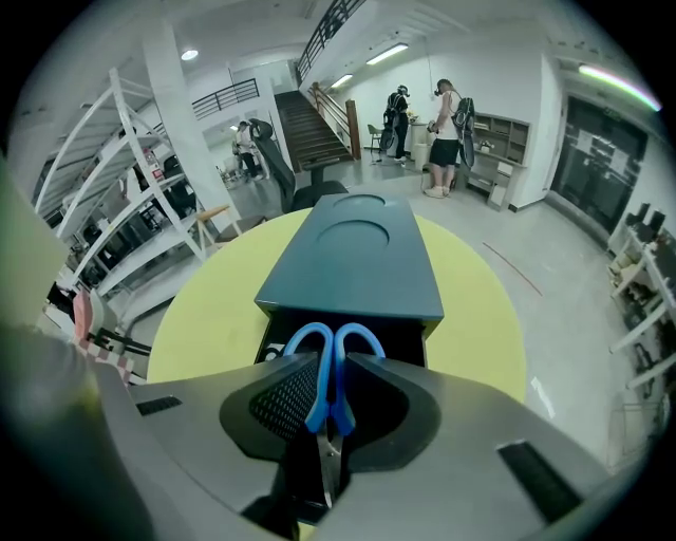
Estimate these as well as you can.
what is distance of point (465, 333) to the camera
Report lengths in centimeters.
About 13.0cm from the camera.

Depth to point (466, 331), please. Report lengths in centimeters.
13.1cm, roughly.

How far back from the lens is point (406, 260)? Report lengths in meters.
Roughly 0.127m.

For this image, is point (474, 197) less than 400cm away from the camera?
Yes

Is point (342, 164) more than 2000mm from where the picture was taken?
Yes

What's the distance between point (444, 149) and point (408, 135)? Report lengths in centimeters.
I'd say 135.1cm.

